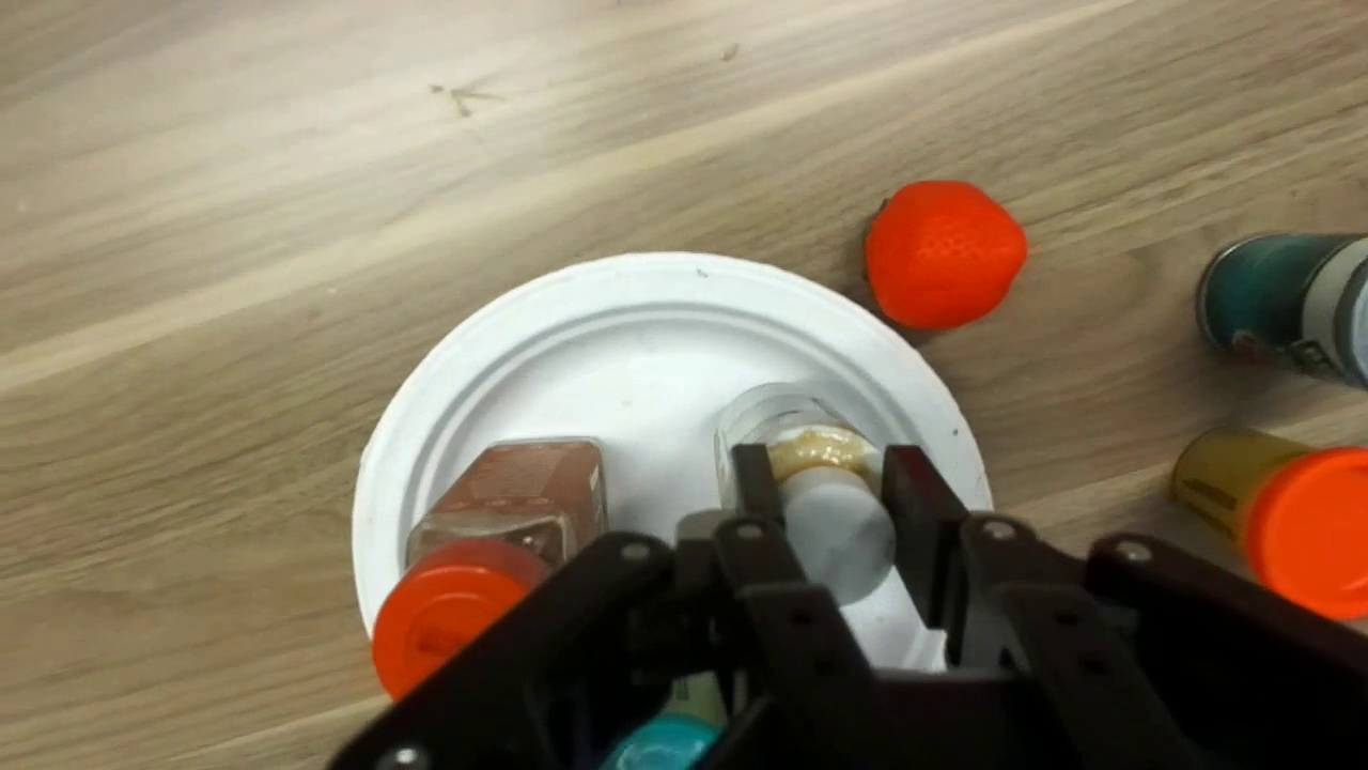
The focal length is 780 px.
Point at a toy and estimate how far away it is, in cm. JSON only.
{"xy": [946, 256], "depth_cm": 22.2}
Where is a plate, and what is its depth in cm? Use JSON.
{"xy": [648, 359], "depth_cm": 26.9}
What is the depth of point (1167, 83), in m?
0.25
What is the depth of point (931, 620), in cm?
14.2
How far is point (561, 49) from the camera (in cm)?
25.3
